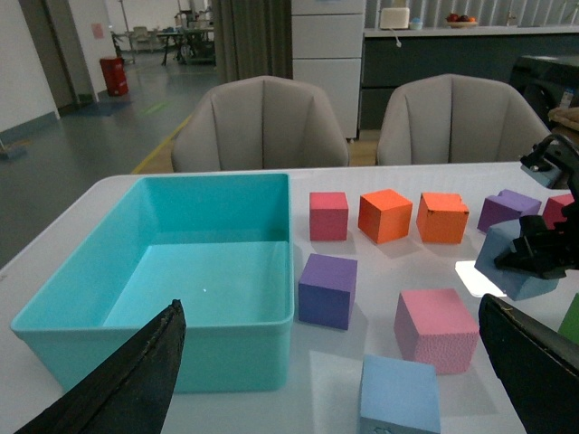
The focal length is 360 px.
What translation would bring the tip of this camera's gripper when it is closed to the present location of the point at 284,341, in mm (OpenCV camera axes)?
(-13, 82, 211)

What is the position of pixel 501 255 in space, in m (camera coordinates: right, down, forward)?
(0.233, 0.036, 0.393)

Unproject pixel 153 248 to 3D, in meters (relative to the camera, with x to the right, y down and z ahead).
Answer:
(-0.217, 0.041, 0.576)

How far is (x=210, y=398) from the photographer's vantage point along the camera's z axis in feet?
1.147

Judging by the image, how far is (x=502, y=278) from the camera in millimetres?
404

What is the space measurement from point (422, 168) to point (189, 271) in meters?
0.597

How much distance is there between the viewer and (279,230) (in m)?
0.604

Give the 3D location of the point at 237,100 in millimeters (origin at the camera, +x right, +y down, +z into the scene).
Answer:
(-145, -341, 1010)

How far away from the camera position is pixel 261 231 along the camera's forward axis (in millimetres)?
603

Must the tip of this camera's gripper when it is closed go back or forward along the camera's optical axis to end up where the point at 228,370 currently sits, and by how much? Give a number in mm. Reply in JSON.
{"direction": "forward", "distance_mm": 227}

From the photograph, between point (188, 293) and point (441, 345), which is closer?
point (441, 345)

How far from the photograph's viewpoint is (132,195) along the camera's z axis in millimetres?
531

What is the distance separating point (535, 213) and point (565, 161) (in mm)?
256

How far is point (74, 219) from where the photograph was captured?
68.1 cm

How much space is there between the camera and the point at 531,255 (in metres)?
0.354

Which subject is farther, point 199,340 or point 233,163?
point 233,163

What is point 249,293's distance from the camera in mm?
479

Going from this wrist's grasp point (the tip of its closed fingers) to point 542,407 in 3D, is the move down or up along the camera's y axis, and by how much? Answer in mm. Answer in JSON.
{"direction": "down", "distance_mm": 19}

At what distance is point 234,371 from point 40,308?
18.9 cm

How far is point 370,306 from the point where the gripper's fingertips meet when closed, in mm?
373

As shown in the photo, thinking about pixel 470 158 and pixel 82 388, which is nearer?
pixel 82 388

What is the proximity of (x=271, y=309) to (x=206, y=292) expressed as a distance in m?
0.095

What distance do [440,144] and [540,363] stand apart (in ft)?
3.519

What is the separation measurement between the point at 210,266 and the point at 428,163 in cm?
77.0

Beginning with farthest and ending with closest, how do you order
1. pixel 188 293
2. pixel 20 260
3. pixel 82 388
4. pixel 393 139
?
pixel 393 139
pixel 20 260
pixel 188 293
pixel 82 388

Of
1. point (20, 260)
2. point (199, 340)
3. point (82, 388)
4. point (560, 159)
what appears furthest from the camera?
point (20, 260)

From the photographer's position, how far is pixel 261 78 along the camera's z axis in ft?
3.426
